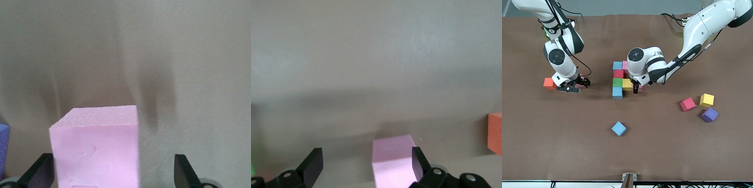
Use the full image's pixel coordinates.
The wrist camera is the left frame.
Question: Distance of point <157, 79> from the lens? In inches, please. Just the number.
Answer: 7.4

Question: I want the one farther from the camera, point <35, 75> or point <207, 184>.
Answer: point <35, 75>

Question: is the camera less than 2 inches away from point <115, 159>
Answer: nope

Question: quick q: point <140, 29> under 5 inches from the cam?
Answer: nope

